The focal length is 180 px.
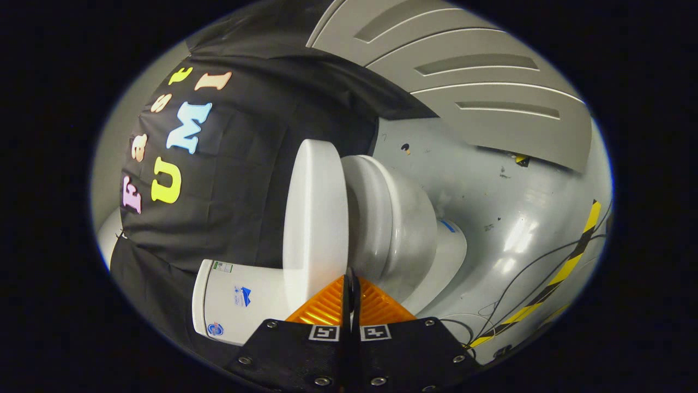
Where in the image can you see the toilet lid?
(315, 218)

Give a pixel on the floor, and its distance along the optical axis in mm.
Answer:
(491,180), 463 mm

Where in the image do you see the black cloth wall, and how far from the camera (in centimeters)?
(245, 180), 93.0 centimeters

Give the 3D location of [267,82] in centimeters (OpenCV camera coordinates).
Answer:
(-56.5, -87.2, 77.9)

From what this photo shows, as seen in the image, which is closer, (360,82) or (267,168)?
(360,82)

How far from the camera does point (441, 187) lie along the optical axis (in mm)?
643

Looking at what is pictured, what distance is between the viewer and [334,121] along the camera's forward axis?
42.52 inches

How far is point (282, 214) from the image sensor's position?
109.6 cm

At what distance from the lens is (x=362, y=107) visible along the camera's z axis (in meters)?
1.019

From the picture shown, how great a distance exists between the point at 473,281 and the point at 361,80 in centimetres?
113.0

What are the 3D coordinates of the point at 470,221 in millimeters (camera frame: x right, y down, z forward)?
(398, 88, 498)

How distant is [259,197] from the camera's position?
0.998 meters

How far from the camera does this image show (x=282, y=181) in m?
1.044

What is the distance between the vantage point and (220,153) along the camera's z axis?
0.806 metres

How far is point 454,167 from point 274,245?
3.969 feet

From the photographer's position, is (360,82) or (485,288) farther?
(360,82)

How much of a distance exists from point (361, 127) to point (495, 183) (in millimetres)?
1007

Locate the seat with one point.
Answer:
[376,218]

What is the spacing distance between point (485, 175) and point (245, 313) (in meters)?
0.876

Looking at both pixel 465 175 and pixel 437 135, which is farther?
pixel 437 135

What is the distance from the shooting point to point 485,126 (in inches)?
12.03
